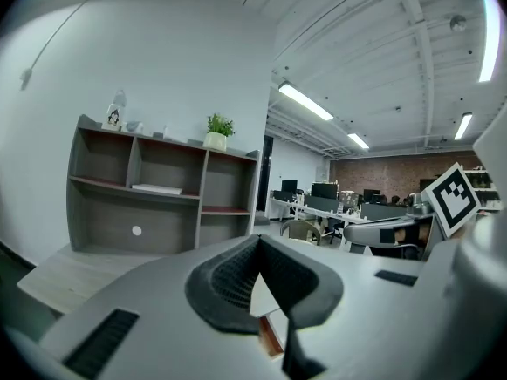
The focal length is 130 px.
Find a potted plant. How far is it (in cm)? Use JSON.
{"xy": [219, 127], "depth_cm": 57.1}
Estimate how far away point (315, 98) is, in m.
2.27
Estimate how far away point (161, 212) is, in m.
0.55
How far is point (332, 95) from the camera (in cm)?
204.8
